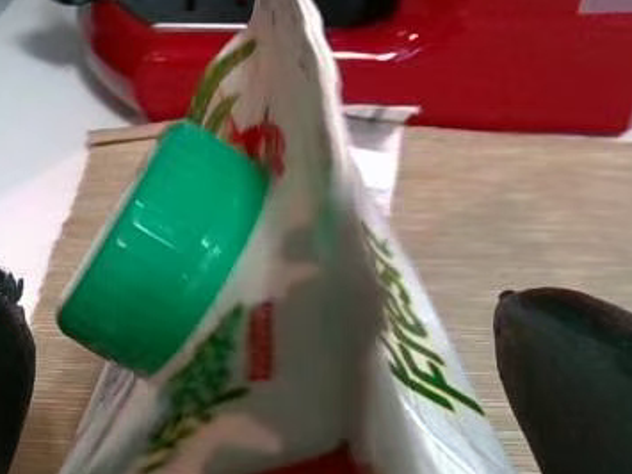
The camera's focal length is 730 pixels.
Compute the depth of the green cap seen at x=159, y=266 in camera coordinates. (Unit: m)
Estimated at 0.092 metres.
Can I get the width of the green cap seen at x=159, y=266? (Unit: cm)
1.6 centimetres
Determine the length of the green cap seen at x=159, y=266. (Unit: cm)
Somewhere around 3.3 centimetres.
